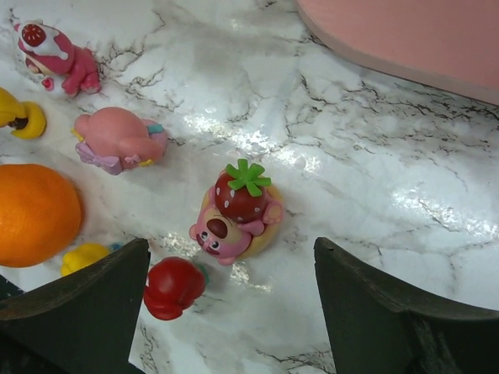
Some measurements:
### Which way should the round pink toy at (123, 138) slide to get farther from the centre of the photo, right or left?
Left

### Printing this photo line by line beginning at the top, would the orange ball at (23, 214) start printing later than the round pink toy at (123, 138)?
Yes

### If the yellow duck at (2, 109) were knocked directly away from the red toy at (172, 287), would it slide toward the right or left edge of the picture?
Left

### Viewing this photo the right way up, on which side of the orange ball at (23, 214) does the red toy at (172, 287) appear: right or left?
Right

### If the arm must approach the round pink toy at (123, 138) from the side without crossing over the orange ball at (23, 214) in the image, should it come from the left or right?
Right

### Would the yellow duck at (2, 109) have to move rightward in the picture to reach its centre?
Yes

